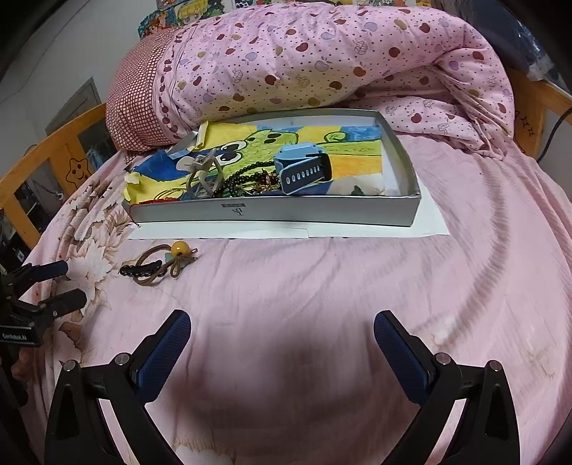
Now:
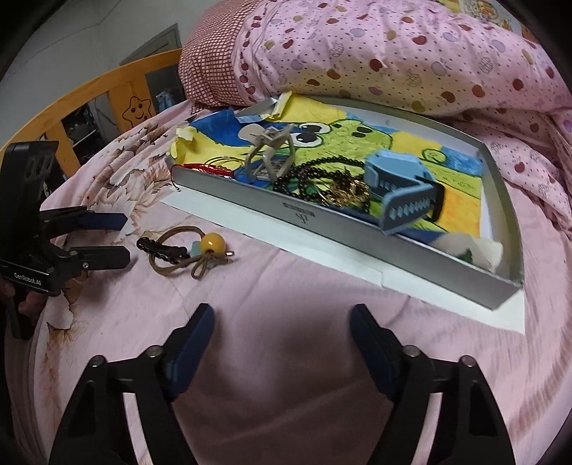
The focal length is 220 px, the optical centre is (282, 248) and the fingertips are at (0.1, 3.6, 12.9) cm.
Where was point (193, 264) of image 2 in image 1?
[170, 267]
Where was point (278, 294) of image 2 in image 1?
[236, 265]
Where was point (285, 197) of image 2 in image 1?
[221, 199]
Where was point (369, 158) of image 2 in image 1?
[276, 155]
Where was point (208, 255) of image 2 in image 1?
[179, 257]
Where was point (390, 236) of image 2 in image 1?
[297, 198]
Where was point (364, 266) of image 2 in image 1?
[292, 229]
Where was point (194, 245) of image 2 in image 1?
[166, 255]
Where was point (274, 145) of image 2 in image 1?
[204, 168]
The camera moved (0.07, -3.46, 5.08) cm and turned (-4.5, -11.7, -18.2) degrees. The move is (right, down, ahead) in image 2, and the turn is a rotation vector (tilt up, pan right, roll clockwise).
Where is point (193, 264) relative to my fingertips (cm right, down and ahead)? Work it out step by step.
Match in image 1: (170, 267)
Lens distortion: small
Corrected for the turn = (170, 267) rotated by (4.5, 11.7, 18.2) degrees = (223, 223)
Parallax in y = 223 - 264 = -41 px
Pixels from centre = 223 - 248 = -25 px
Depth = (focal length * move down - pixels from centre * move ahead) / parallax = (220 * (-3.46) - (-25) * 5.08) / (-41) = (-761.2 - (-127)) / (-41) = -634.2 / (-41) = 15.5 cm
Right of the camera ≈ -6.6 cm
Down from the camera ≈ 1.1 cm
From the fingertips = (right, down, depth) - fingertips = (-6.6, 1.1, 15.5) - (0.1, 3.6, 12.9) = (-6.7, -2.5, 2.6) cm
Is that point where the fingertips would close? no
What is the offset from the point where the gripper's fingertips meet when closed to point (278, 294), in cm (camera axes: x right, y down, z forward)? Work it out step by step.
Match in image 1: (236, 265)
Lens distortion: small
Corrected for the turn = (236, 265) rotated by (4.5, 11.7, 18.2) degrees = (281, 240)
Parallax in y = 240 - 294 = -54 px
Pixels from centre = 240 - 248 = -8 px
Depth = (focal length * move down - pixels from centre * move ahead) / parallax = (220 * (-3.46) - (-8) * 5.08) / (-54) = (-761.2 - (-40.64)) / (-54) = -720.56 / (-54) = 13.3 cm
Right of the camera = (x - centre x) * depth / focal length = (278 - 282) * 13.3 / 220 = -0.2 cm
Down from the camera = (y - centre y) * depth / focal length = (294 - 248) * 13.3 / 220 = 2.8 cm
From the fingertips = (right, down, depth) - fingertips = (-0.2, 2.8, 13.3) - (0.1, 3.6, 12.9) = (-0.3, -0.8, 0.4) cm
Is that point where the fingertips would close? maybe
